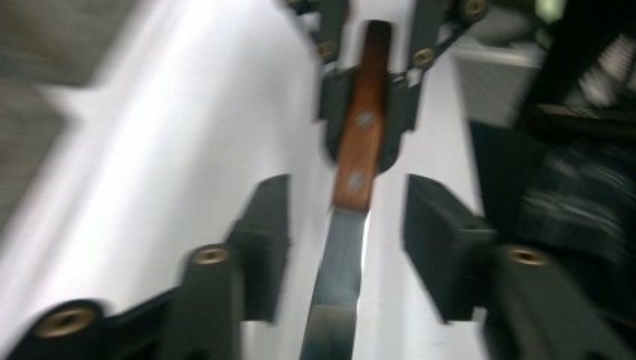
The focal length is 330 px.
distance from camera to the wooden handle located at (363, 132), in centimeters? 12.6 cm
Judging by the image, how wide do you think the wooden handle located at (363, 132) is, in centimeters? 1.4 cm
